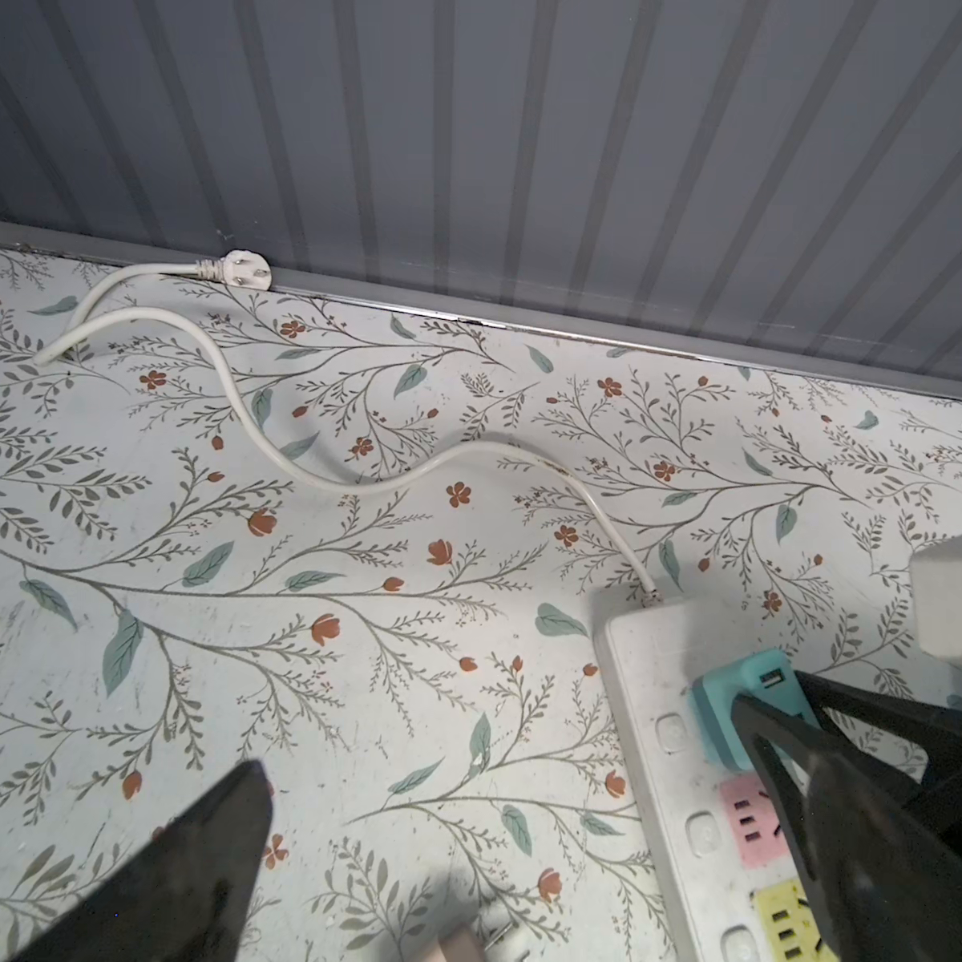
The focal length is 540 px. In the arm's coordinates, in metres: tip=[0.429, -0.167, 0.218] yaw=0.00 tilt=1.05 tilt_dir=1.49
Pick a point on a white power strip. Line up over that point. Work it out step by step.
White power strip: pixel (661, 646)
Spot straight below the gripper: (467, 837)
Error right in the image ≈ 0.097 m
Error up in the image ≈ 0.082 m
Image right, in the arm's axes = (cos(yaw), sin(yaw)) = (cos(0.00), sin(0.00)) = (1.000, 0.000)
Image up, in the arm's axes = (-sin(yaw), cos(yaw)) = (0.000, 1.000)
Move = error right · image right + error up · image up = 0.097 · (1.000, 0.000) + 0.082 · (0.000, 1.000) = (0.097, 0.082) m
Goal = tip + move = (0.429, -0.167) + (0.097, 0.082) = (0.526, -0.085) m
Distance to move = √(0.097² + 0.082²) = 0.127 m
Lined up to begin with (within 0.02 m)? 0.127 ≥ 0.02, so no
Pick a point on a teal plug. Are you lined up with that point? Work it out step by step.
Teal plug: pixel (763, 672)
Spot straight below the gripper: (467, 837)
Error right in the image ≈ 0.121 m
Error up in the image ≈ 0.055 m
Image right, in the arm's axes = (cos(yaw), sin(yaw)) = (cos(0.00), sin(0.00)) = (1.000, 0.000)
Image up, in the arm's axes = (-sin(yaw), cos(yaw)) = (0.000, 1.000)
Move = error right · image right + error up · image up = 0.121 · (1.000, 0.000) + 0.055 · (0.000, 1.000) = (0.121, 0.055) m
Goal = tip + move = (0.429, -0.167) + (0.121, 0.055) = (0.550, -0.112) m
Distance to move = √(0.121² + 0.055²) = 0.133 m
Lined up (within 0.02 m)? 0.133 ≥ 0.02, so no
